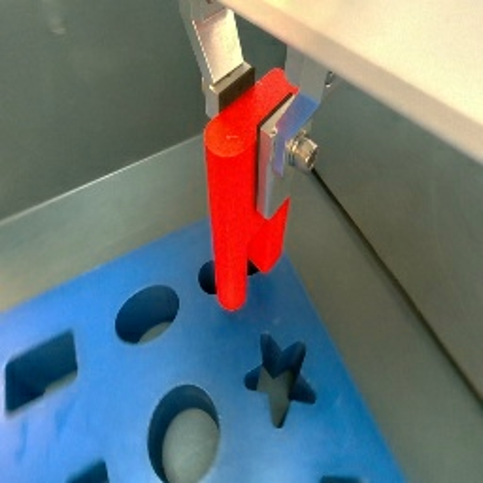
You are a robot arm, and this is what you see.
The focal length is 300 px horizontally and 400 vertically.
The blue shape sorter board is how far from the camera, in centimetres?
roughly 19.0 cm
